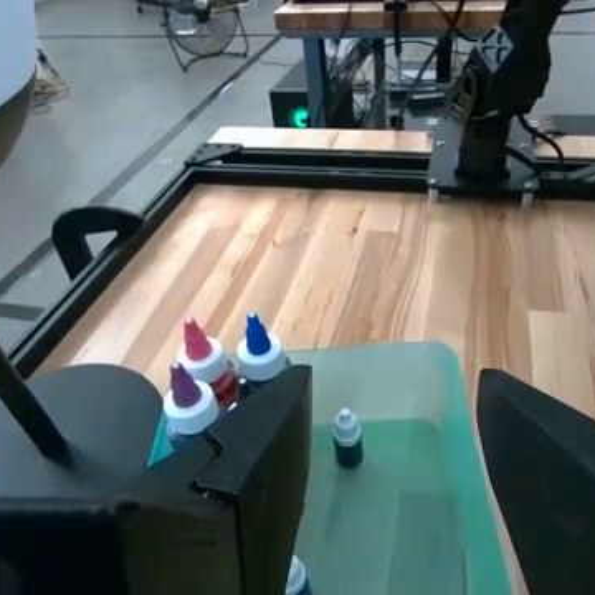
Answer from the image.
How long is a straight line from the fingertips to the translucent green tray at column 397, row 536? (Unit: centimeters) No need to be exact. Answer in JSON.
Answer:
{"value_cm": 25}
